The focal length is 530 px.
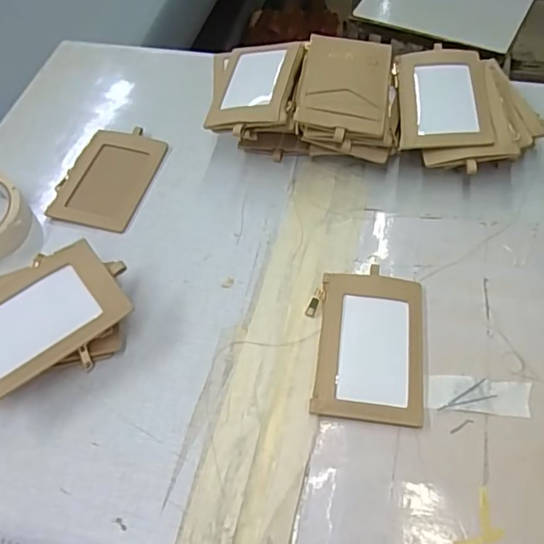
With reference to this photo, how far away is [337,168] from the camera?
1.578ft

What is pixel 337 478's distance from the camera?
0.34m

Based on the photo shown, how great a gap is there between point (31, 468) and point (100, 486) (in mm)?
50

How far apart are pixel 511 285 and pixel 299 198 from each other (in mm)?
185

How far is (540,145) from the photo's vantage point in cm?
48.2

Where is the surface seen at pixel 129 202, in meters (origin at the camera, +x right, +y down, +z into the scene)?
(-0.127, -0.062, 0.474)

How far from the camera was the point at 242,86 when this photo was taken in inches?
18.84

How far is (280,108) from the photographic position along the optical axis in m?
0.44

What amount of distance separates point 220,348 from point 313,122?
0.653 ft

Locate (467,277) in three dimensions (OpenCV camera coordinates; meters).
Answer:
(0.149, 0.005, 0.406)

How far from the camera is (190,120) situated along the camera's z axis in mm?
533

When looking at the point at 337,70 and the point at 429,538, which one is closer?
the point at 429,538

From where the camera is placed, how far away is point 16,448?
35.8 centimetres

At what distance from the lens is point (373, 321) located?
1.262ft

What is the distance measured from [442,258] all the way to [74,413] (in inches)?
11.63

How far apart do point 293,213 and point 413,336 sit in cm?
14.9

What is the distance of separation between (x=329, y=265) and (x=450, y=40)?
2.603ft

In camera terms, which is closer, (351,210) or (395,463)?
(395,463)

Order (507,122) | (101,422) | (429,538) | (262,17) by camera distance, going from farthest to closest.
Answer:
(262,17) > (507,122) > (101,422) > (429,538)

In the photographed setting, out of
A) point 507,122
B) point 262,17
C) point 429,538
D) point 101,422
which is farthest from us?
point 262,17

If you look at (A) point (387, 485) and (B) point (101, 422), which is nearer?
(A) point (387, 485)

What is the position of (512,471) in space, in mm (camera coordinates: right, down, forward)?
(150, 125, 332)

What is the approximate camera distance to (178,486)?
0.34m
